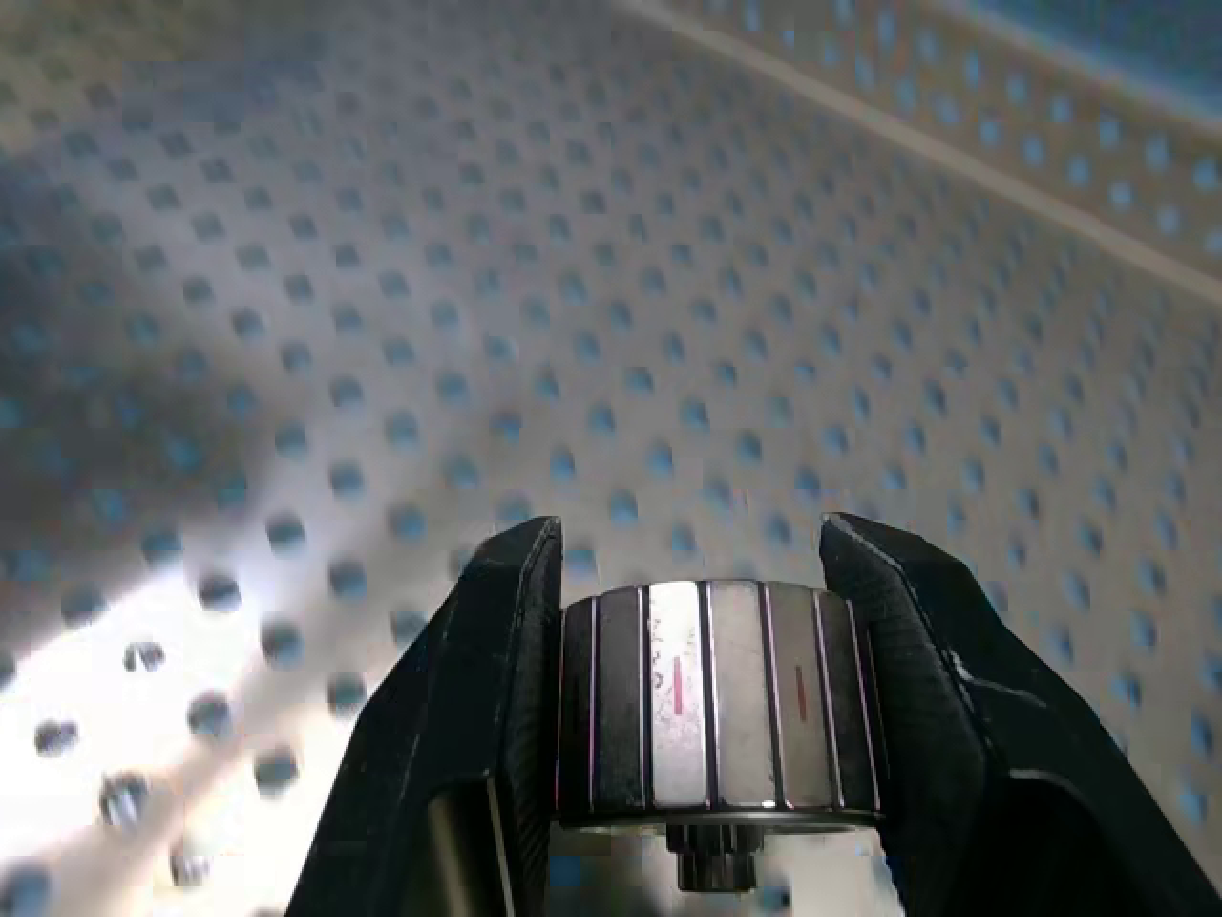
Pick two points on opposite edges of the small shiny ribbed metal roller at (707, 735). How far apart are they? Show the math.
Actual size ≈ 3.2 cm
Edges: (560, 735), (881, 735)
Size in the image = 881 − 560 = 321 px
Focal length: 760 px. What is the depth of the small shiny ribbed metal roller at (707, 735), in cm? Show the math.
Distance from the camera = focal length × actual size / size in the image = 760 × 3.2 / 321 = 7.6 cm
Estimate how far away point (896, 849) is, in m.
0.07
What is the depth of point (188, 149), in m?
0.19
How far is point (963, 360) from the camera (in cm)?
19.9
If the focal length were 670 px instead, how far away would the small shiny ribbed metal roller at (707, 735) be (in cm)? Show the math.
Distance from the camera = focal length × actual size / size in the image = 670 × 3.2 / 321 = 6.7 cm
